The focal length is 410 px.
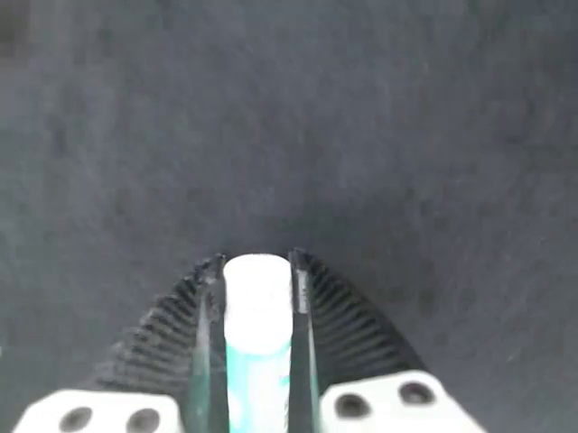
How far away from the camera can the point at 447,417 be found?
0.247 ft

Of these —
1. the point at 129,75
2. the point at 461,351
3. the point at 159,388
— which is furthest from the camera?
the point at 461,351

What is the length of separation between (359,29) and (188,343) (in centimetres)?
8.9

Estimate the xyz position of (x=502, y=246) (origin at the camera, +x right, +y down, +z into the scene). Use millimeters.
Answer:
(71, 12, 134)

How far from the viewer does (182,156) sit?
12.0 centimetres

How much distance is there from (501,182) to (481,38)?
4.3 cm

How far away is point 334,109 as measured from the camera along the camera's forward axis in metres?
0.116

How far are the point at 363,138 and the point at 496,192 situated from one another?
4.6cm

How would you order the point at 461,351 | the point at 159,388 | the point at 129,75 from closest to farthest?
the point at 159,388
the point at 129,75
the point at 461,351

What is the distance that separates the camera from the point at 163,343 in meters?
0.093

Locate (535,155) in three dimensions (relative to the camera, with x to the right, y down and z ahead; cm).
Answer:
(7.5, -1.6, 12.3)

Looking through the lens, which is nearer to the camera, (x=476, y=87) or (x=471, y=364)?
(x=476, y=87)

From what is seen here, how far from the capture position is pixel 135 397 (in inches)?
3.08

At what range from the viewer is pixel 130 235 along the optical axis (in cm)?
12.9

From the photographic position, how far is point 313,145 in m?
0.120

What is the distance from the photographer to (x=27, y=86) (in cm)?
11.1

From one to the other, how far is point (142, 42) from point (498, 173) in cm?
10.9

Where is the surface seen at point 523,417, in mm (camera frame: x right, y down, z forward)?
(97, 83, 165)

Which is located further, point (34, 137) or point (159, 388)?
point (34, 137)

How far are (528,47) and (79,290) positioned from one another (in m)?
0.153

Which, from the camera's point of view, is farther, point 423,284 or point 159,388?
point 423,284

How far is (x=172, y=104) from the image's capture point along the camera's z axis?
4.50 inches

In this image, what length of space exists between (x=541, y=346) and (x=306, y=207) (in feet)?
0.343
